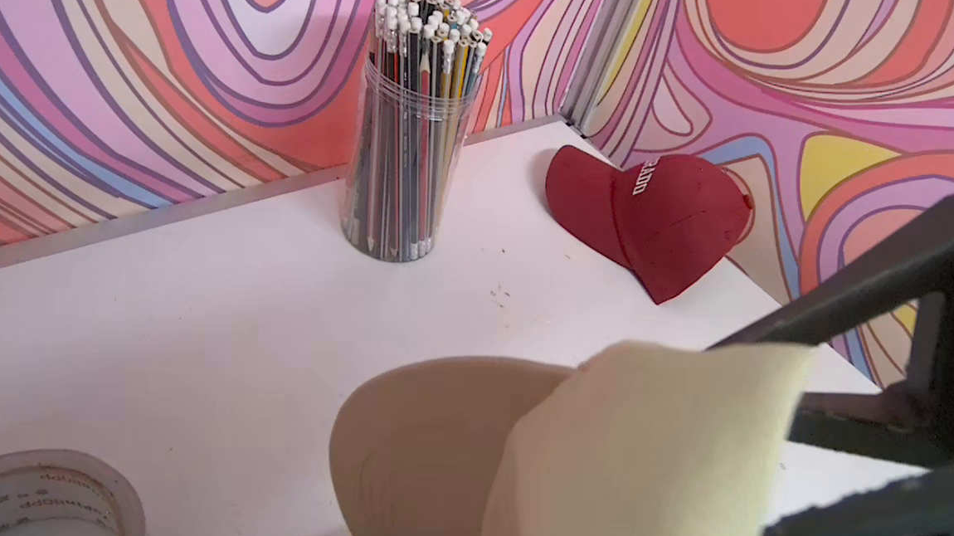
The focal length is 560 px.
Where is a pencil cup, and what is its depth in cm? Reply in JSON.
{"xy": [416, 126], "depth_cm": 40.3}
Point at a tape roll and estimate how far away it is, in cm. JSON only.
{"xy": [34, 485], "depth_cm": 26.3}
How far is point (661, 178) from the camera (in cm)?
59.0
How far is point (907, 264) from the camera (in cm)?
13.0
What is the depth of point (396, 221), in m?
0.458
